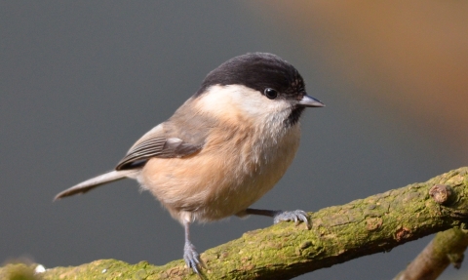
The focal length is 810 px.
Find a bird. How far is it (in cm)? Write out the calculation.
Position in the image: (220, 146)
Endpoints: (55, 199), (302, 80)
Span in the image = √((302 - 55)² + (199 - 80)²) = 274 px
Real span ≈ 10.3 cm
Distance = focal length · real span / span in the image = 810 · 10.3 / 274 = 30.4 cm
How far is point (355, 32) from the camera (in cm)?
37.6
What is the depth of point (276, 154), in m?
0.300
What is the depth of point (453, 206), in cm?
24.2
